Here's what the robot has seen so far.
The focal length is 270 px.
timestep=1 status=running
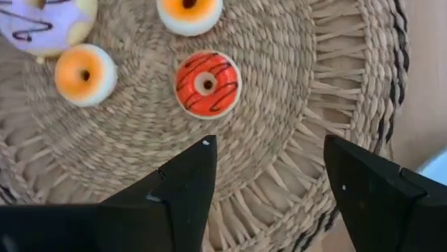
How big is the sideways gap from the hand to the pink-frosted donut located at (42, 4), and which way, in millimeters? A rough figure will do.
left by 171 mm
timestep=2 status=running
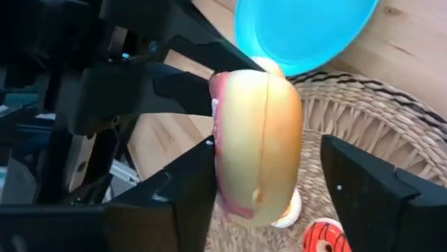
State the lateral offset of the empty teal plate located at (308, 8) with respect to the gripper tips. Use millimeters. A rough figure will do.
right by 57 mm
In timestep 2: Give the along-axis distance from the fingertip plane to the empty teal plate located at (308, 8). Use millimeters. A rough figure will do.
235 mm
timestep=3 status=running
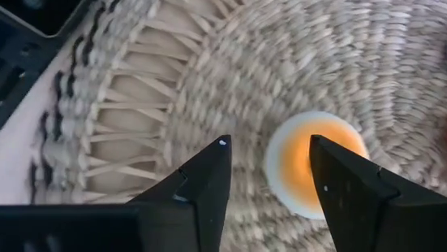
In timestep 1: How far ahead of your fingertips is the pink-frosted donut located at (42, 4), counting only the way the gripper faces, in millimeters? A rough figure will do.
119 mm
